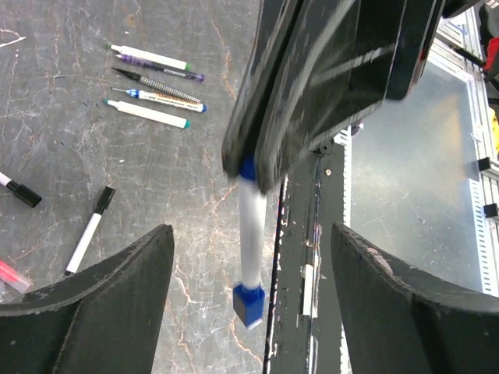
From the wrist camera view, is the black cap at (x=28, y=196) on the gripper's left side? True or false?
true

